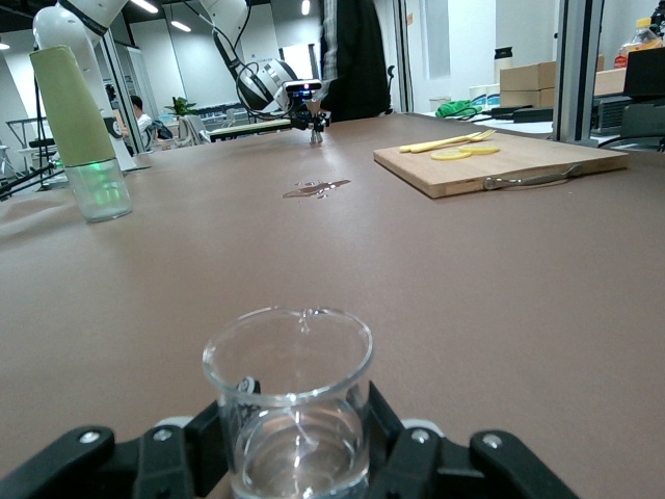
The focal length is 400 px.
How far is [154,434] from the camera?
10.7 cm

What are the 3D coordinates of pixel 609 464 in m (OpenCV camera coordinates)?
(0.090, 0.070, 0.130)

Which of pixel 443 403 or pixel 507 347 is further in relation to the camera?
pixel 507 347

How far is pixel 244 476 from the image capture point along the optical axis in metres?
0.124

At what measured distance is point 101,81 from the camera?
100.1 cm

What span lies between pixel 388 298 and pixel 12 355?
24.1cm

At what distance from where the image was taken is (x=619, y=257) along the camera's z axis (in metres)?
0.262

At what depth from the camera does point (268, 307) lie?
0.870ft

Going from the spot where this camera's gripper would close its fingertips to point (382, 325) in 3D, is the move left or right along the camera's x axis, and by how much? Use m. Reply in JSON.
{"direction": "right", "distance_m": 0.038}

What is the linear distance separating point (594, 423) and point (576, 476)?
0.026m

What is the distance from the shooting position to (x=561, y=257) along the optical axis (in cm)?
27.4

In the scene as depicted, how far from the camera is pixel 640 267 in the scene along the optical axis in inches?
9.71

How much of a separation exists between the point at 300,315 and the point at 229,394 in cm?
12.2

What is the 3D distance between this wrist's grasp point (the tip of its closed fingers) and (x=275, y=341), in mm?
60

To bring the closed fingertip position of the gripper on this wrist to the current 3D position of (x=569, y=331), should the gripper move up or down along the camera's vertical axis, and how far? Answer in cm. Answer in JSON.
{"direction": "up", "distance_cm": 2.0}

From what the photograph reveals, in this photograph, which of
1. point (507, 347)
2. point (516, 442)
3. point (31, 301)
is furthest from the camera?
point (31, 301)

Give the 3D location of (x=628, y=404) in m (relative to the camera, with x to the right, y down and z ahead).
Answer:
(0.111, 0.058, 0.152)

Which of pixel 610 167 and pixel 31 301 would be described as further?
pixel 610 167

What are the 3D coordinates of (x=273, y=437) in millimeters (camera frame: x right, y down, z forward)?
(-19, 58, 124)

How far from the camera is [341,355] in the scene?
0.659 ft

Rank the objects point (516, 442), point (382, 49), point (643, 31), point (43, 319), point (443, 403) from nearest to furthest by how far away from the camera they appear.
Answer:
1. point (516, 442)
2. point (443, 403)
3. point (43, 319)
4. point (643, 31)
5. point (382, 49)

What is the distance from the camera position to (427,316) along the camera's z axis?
9.00 inches

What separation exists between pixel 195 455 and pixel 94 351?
0.175 metres

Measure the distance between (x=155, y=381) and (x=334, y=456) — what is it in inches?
4.85

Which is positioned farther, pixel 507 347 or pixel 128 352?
pixel 128 352

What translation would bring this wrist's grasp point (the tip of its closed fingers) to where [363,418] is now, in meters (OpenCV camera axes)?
(0.020, -0.005, -0.034)

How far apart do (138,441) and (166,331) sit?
0.510 ft
